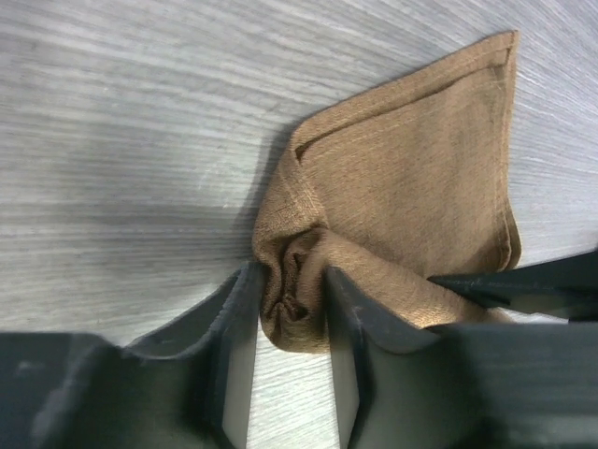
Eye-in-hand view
From the point at (579, 112) to the napkin at (411, 178) it is 0.232 m.
Between the point at (56, 213) and the point at (228, 420), the distance is 0.084 m.
In this image, the depth of the point at (23, 172) is roughly 0.104 m.
Between the point at (579, 112) and the napkin at (411, 178), the one closer to the camera is the napkin at (411, 178).
Looking at the point at (228, 420) and the point at (399, 311), the one further back is the point at (399, 311).
